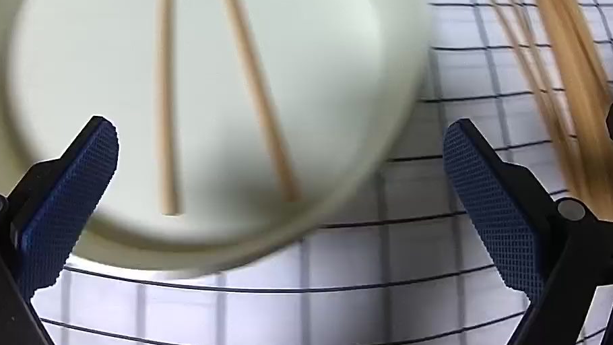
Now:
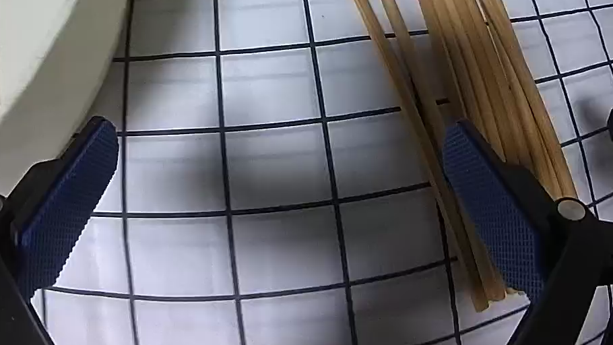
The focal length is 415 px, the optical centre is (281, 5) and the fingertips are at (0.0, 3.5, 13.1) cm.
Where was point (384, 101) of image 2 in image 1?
[542, 136]
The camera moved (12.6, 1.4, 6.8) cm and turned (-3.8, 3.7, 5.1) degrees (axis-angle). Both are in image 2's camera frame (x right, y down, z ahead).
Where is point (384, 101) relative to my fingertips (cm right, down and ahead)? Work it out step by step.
Same point in image 1: (542, 136)
Lens distortion: too large to triangulate
Depth: about 19.2 cm
Right of the camera: about 5.0 cm
Down from the camera: about 4.6 cm
From the fingertips = (right, down, depth) - fingertips = (5.0, 4.6, 19.2) - (0.0, 3.5, 13.1) = (5.0, 1.1, 6.1) cm
Between the fingers? no
